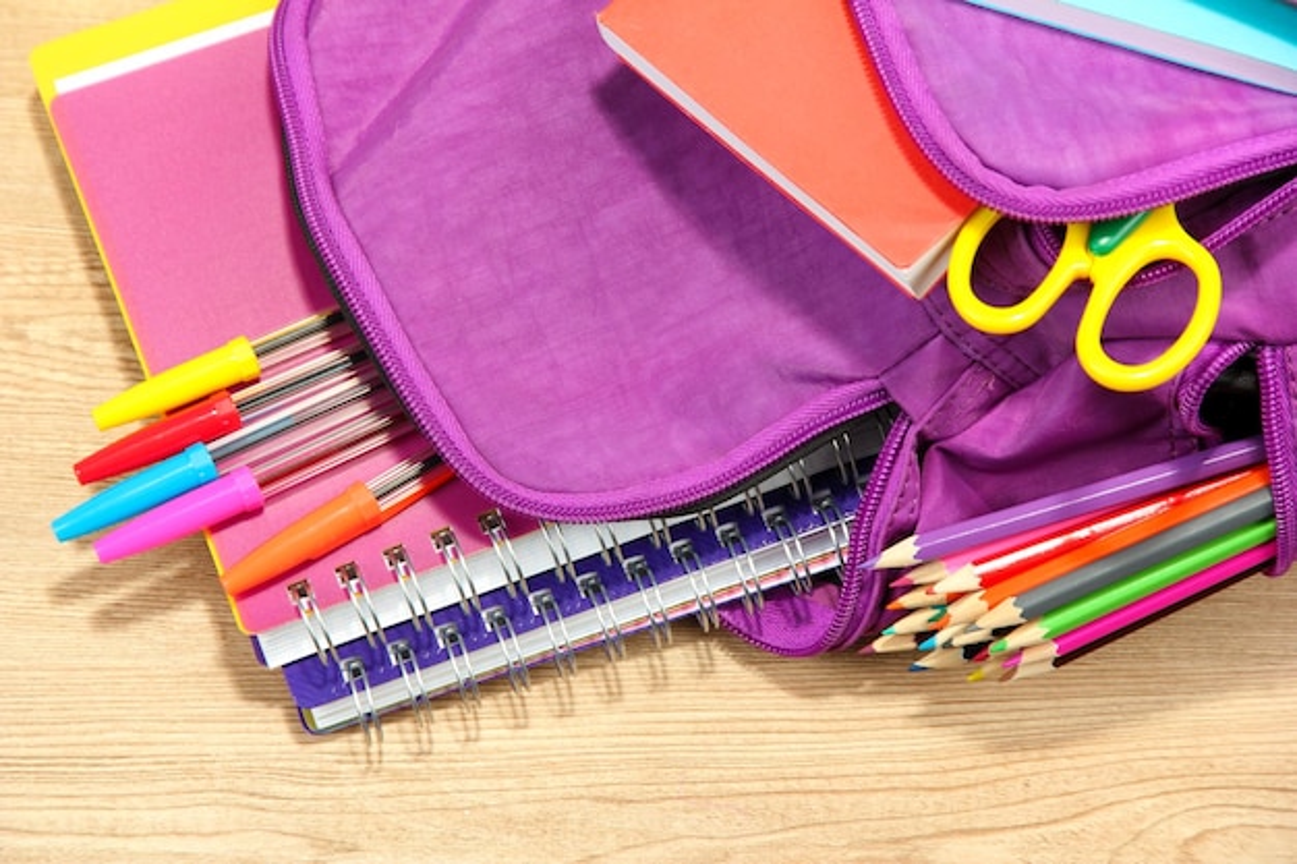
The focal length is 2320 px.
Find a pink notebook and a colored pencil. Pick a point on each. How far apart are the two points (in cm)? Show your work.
Pink notebook: pixel (224, 266), depth: about 70.9 cm
Colored pencil: pixel (1072, 504), depth: about 66.7 cm
Gap in the image plane: about 26.1 cm
Depth gap = 70.9 - 66.7 = 4.2 cm
Total distance = sqrt(gap in the image plane^2 + depth gap^2) = sqrt(26.1^2 + 4.2^2) = 26.4 cm
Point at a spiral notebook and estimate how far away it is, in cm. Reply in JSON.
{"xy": [564, 587], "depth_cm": 71.4}
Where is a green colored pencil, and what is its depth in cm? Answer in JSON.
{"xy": [1134, 587], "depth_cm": 66.7}
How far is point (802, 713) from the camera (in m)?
0.73
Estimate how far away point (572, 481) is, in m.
0.67
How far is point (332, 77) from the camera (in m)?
0.69
